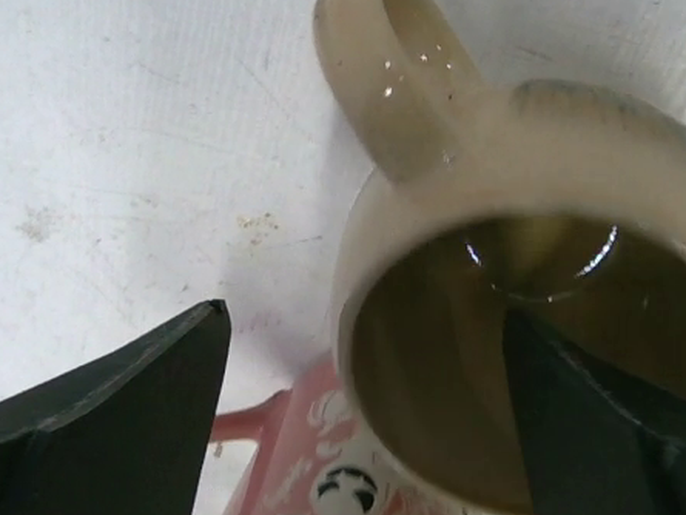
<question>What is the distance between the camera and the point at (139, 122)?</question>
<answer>about 21.4 cm</answer>
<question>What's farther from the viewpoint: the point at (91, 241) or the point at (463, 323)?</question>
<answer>the point at (91, 241)</answer>
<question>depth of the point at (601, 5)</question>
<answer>about 15.8 cm</answer>
